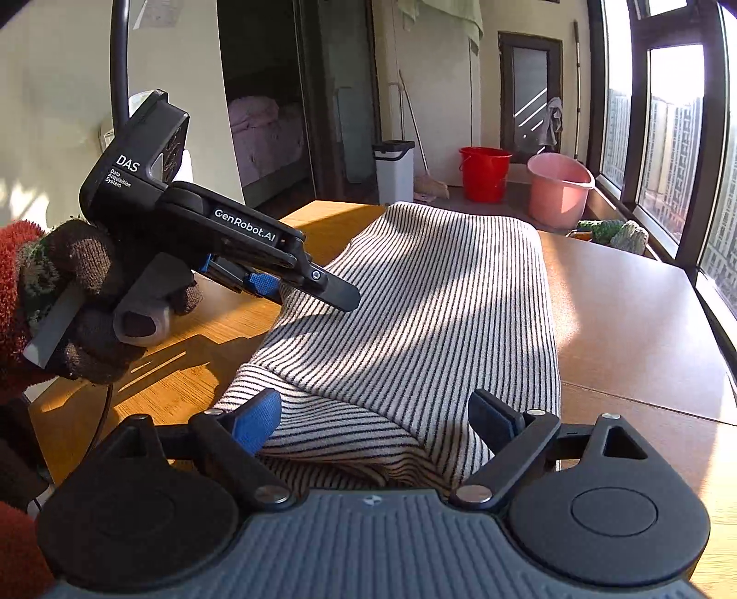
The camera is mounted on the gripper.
Operator: Tell me the distance between the camera and the spot at (x=492, y=188). Answer in mm. A rough figure will do.
Robot: Around 1933 millimeters.
Operator: please estimate depth for the spot at (x=566, y=303)
Answer in mm. A rough figure will do.
Robot: About 280 millimeters.
Operator: For my depth test, please say which of the spot at (x=597, y=81) and the spot at (x=266, y=322) is the farther object.
Robot: That's the spot at (x=597, y=81).
Operator: which is deeper the spot at (x=321, y=566) or the spot at (x=317, y=29)
Robot: The spot at (x=317, y=29) is the farther one.
Operator: How far away does the spot at (x=504, y=209) sit from the point where this was shot? Answer in mm. A rough figure will do.
Robot: The depth is 1895 millimeters.
